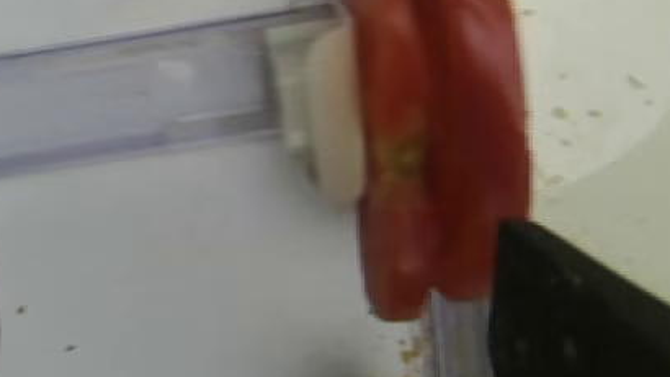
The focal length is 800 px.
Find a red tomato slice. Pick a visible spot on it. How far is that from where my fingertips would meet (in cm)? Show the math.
Where the fingertips would meet: at (245, 282), depth ≈ 12.1 cm
Red tomato slice: at (477, 160), depth ≈ 16.2 cm
Ahead = object depth - fingertip depth = 16.2 - 12.1 = 4.1 cm
Right of the fingertips ≈ 4.7 cm
Down from the fingertips ≈ -1.5 cm
Distance = sqrt(ahead^2 + right^2 + down^2) = sqrt(4.1^2 + 4.7^2 + (-1.5)^2) = 6.4 cm
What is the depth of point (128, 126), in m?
0.224
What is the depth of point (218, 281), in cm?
23.8
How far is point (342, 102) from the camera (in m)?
0.170
